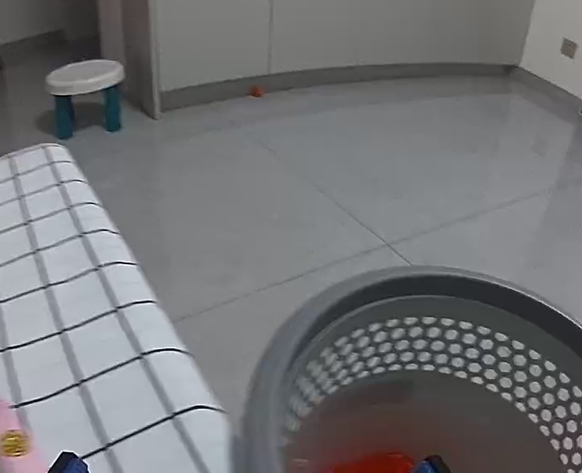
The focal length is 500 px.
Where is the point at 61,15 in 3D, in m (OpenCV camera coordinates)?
(-1.295, -1.367, 2.543)

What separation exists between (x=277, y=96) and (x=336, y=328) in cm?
165.4

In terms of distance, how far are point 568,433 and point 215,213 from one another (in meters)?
0.99

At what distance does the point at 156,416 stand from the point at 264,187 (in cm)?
109.0

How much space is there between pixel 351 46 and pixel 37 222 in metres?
1.77

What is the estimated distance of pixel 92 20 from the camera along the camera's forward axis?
8.715 ft

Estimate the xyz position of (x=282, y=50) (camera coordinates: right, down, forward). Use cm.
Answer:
(-2.0, -68.8, 176.0)

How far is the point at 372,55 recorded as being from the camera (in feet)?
6.53

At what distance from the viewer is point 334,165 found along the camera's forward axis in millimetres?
1432

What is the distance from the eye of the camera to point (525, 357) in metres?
0.33

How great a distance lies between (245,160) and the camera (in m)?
1.42

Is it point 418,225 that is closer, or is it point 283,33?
point 418,225

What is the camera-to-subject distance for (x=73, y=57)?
7.590 feet

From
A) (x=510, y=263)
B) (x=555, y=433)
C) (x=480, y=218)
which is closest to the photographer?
(x=555, y=433)

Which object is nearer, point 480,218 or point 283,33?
point 480,218

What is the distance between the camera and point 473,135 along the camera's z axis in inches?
69.10

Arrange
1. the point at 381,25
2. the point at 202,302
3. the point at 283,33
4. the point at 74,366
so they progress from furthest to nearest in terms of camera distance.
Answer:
the point at 381,25, the point at 283,33, the point at 202,302, the point at 74,366

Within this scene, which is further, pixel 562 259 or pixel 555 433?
pixel 562 259

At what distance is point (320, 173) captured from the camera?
139.1 centimetres

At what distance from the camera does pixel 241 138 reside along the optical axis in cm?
153.4

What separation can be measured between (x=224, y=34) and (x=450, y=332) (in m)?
1.50

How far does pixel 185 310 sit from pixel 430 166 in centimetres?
92.0

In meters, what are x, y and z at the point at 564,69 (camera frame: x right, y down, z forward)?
(1.476, -0.966, 2.336)
